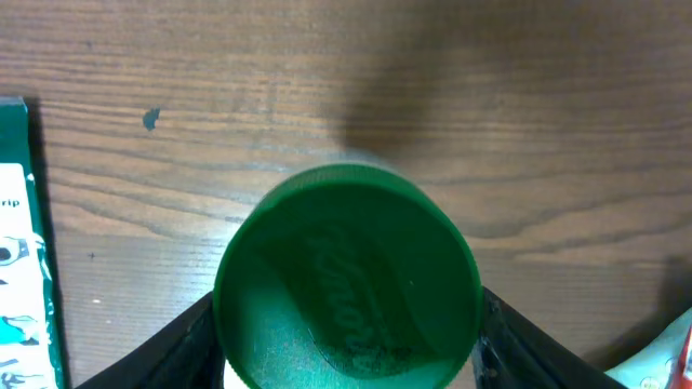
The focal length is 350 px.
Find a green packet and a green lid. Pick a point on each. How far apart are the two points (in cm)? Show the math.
Green packet: pixel (29, 341), depth ≈ 25.9 cm
Green lid: pixel (347, 287), depth ≈ 8.5 cm
Offset in the image plane ≈ 25.0 cm
Depth offset = 25.9 - 8.5 = 17.4 cm
Distance = √(offset in the image plane² + depth offset²) = √(25.0² + 17.4²) = 30.5 cm
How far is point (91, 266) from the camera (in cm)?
25.8
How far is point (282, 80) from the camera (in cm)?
22.8
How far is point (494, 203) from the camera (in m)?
0.230
